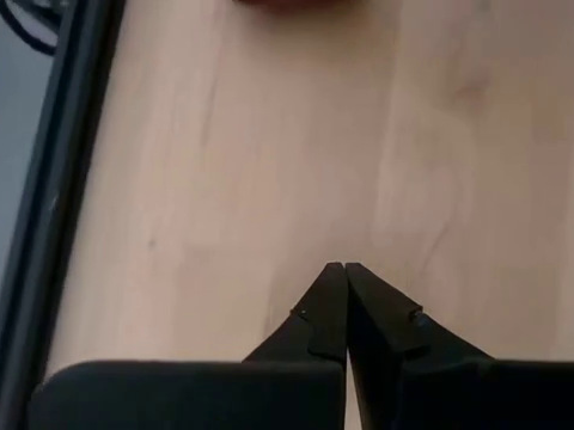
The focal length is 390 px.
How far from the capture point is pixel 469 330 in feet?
0.599

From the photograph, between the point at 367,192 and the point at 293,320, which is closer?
the point at 293,320

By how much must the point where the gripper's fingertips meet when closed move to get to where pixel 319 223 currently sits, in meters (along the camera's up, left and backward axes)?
(0.016, 0.000, -0.091)

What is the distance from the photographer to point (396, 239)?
19.3 cm

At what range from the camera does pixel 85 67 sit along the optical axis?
0.209m

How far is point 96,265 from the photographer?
213 mm

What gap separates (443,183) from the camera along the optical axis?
192mm

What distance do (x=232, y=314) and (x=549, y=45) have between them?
215 mm

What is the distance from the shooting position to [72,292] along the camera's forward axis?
0.213 metres

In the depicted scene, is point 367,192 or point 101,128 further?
point 101,128

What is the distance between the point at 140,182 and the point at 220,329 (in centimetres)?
9.0

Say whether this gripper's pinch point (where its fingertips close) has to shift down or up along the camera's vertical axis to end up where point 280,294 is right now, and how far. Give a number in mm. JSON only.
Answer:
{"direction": "down", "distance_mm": 20}

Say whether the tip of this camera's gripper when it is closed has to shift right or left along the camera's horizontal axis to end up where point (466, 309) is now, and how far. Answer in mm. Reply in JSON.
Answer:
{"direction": "right", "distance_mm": 71}

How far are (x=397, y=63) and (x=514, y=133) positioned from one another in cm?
7.0

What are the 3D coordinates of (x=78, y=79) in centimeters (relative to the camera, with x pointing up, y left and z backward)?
(7.1, 10.8, -20.8)

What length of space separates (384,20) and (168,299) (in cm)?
18.8

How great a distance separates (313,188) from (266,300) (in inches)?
2.47

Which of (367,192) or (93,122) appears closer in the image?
(367,192)

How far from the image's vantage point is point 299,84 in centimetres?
20.9

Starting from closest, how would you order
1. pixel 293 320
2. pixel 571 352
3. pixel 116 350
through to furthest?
1. pixel 293 320
2. pixel 571 352
3. pixel 116 350

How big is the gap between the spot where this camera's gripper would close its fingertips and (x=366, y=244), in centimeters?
9.0

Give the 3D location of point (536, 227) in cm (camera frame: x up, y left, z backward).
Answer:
(-0.6, -12.4, -18.3)

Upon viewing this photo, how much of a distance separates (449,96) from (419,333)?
0.168 metres

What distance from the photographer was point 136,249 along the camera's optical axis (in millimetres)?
211

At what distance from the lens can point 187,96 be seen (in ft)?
0.713

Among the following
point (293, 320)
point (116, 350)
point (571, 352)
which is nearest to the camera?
point (293, 320)

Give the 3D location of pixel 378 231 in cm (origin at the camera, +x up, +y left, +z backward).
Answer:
(-0.8, -4.7, -19.5)
